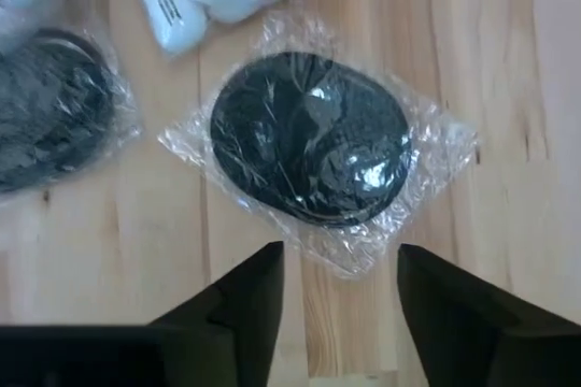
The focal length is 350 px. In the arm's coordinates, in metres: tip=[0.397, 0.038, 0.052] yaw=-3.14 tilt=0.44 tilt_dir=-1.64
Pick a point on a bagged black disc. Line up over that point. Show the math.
Bagged black disc: pixel (310, 137)
Going straight down, the gripper lands at: (324, 244)
Gap right in the image ≈ -0.008 m
Gap up in the image ≈ 0.050 m
Image right, in the arm's axes = (cos(yaw), sin(yaw)) = (cos(-3.14), sin(-3.14)) = (-1.000, -0.002)
Image up, in the arm's axes = (-sin(yaw), cos(yaw)) = (0.002, -1.000)
Move = gap right * image right + gap up * image up = -0.008 * (-1.000, -0.002) + 0.050 * (0.002, -1.000) = (0.008, -0.050) m
Target = tip + move = (0.397, 0.038) + (0.008, -0.050) = (0.405, -0.012) m
Distance to move = sqrt(0.008^2 + (-0.050)^2) = 0.051 m
Lined up already (within 0.02 m)? 0.051 >= 0.02, so no
